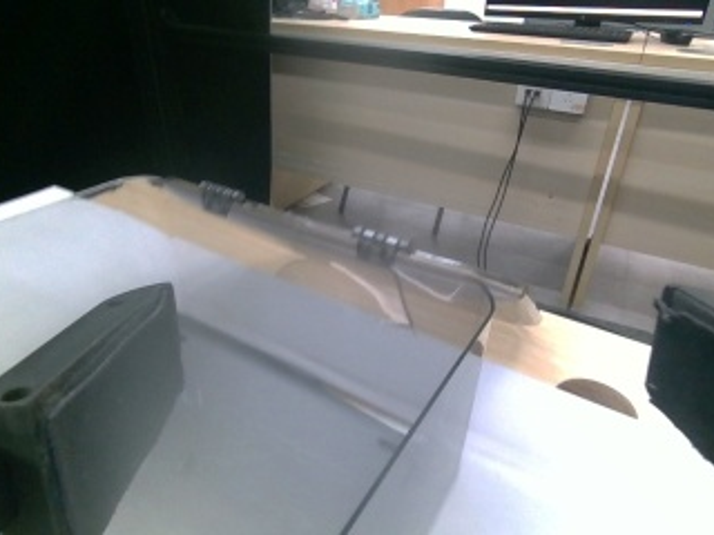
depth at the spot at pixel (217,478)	22.8 centimeters
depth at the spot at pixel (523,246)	178.0 centimeters
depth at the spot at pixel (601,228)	130.2 centimeters
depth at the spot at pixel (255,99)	126.4 centimeters
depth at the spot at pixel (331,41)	106.6 centimeters
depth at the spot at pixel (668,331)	8.1 centimeters
